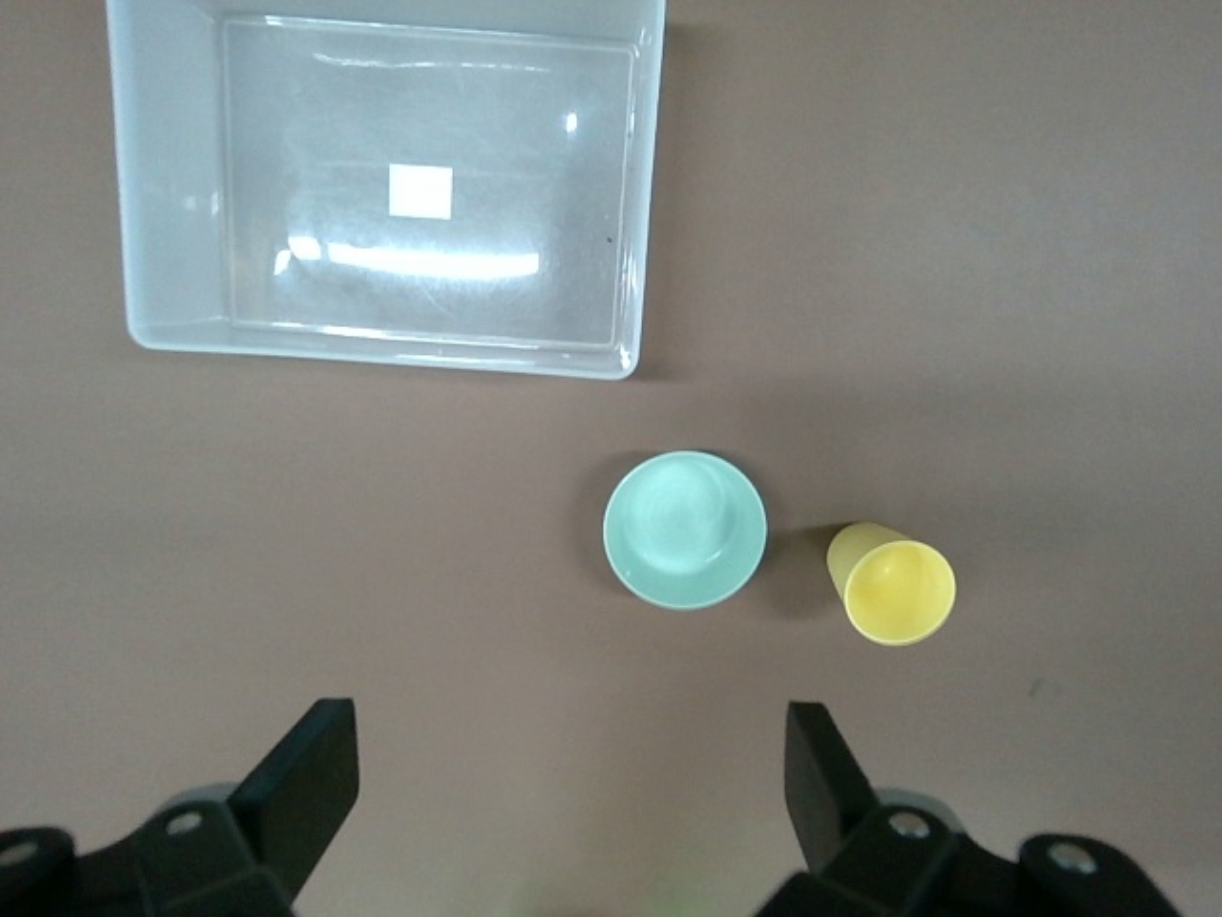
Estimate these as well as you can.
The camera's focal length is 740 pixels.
Does the pale mint-green round bowl stretch wider than 5.2 cm?
yes
Would the small white square sticker go between two walls 2 cm apart?
no
What distance separates the cup at x=892, y=581 from the camera? Roughly is fine.
55 cm
